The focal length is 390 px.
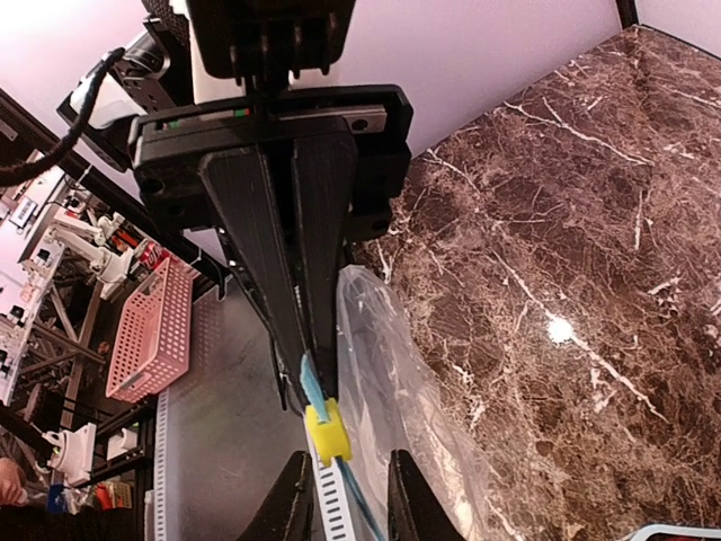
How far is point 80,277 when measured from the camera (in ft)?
11.025

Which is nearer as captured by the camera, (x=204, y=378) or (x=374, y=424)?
(x=374, y=424)

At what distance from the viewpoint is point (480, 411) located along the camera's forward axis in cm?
35.8

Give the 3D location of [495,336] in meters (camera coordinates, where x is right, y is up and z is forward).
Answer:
(0.157, -0.071, 0.393)

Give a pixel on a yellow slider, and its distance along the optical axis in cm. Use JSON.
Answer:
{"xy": [328, 431], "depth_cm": 9.4}

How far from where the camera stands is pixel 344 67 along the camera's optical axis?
21.73 inches

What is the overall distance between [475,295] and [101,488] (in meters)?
1.318

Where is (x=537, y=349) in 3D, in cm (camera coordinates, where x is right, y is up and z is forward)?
(19.2, -8.0, 35.7)

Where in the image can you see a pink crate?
(147, 338)

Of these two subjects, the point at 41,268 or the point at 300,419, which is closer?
the point at 300,419

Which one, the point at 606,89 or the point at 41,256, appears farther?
the point at 41,256

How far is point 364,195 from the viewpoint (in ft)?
0.513

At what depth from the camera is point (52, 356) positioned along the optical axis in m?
2.587

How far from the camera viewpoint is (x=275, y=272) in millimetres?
103

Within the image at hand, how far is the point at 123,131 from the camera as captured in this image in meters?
0.369

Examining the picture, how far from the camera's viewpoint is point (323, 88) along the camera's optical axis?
12.6 centimetres

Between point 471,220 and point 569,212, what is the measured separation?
0.134 meters

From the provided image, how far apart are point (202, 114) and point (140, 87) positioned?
0.129 m

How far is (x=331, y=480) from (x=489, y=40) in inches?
27.71
